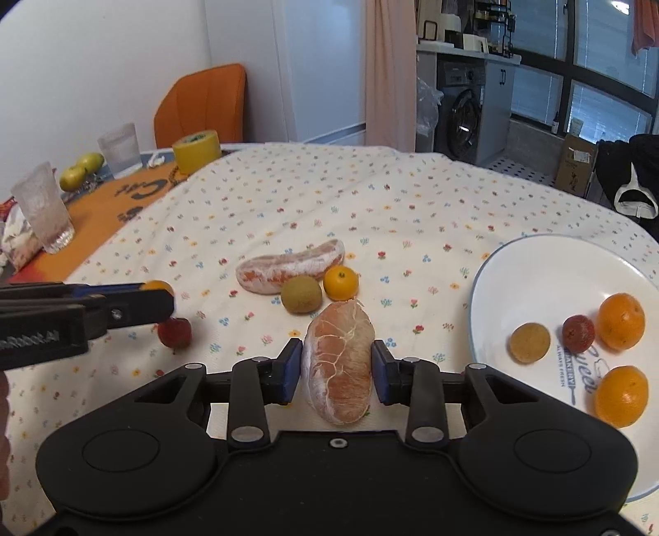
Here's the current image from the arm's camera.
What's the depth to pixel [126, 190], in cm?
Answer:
43.0 cm
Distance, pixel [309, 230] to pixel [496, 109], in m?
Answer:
2.235 m
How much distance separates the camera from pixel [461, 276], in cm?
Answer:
22.9 cm
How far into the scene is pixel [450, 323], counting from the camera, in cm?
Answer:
19.7 cm
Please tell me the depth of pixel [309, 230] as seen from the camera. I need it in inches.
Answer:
11.1 in
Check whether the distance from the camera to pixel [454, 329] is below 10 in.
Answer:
yes
